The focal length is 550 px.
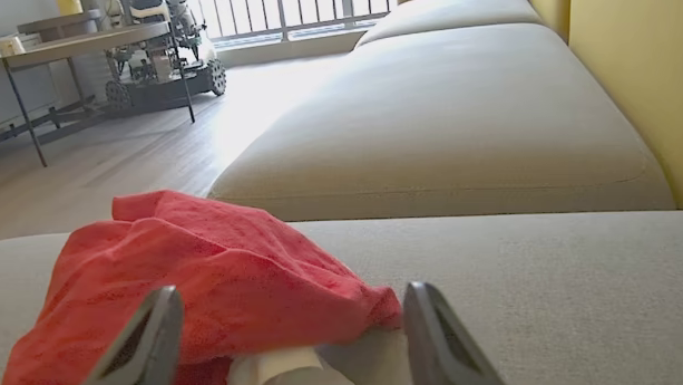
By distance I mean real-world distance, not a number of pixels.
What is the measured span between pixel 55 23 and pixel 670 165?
2990 mm

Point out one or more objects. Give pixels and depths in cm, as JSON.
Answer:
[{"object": "garment", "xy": [217, 266], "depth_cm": 21.8}]

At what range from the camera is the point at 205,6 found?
4204mm

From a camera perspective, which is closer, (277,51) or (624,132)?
(624,132)

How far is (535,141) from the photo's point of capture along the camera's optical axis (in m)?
0.670

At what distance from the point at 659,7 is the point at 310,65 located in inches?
117.64

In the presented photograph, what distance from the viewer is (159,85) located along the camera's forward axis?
3.033m

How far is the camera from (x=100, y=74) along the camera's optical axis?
326.6cm

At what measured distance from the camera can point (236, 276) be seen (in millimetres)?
215

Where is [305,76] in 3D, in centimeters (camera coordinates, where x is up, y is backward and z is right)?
(67.6, -333.3, -21.8)

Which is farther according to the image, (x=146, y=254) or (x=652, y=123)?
(x=652, y=123)

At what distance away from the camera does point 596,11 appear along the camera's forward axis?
112.4 cm

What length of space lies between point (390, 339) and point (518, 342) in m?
0.066

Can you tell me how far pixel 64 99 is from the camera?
3.022m

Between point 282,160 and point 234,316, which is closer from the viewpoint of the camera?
point 234,316

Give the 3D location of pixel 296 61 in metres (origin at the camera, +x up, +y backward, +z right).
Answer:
(0.884, -3.876, -0.314)

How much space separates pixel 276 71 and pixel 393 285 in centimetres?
343.4

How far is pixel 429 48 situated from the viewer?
132.6 cm
